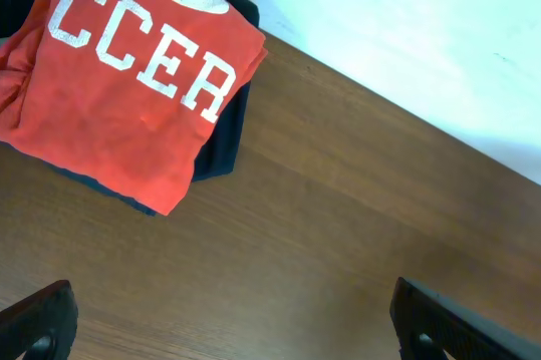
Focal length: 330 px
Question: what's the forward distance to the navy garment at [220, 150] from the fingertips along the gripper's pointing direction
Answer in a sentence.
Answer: Along the tool axis, the navy garment at [220, 150] sits beyond the tool tip by 28.0 centimetres.

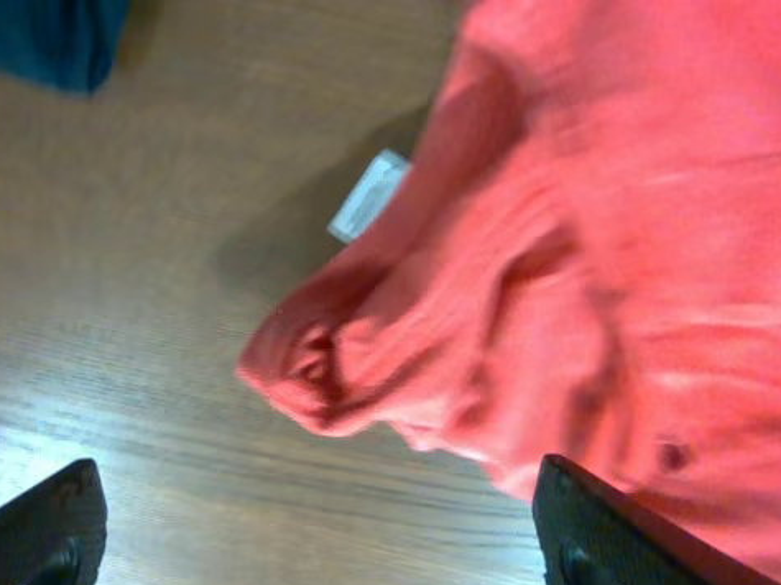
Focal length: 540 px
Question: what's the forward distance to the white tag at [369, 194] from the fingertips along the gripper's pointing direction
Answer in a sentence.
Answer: Along the tool axis, the white tag at [369, 194] sits beyond the tool tip by 12.3 centimetres.

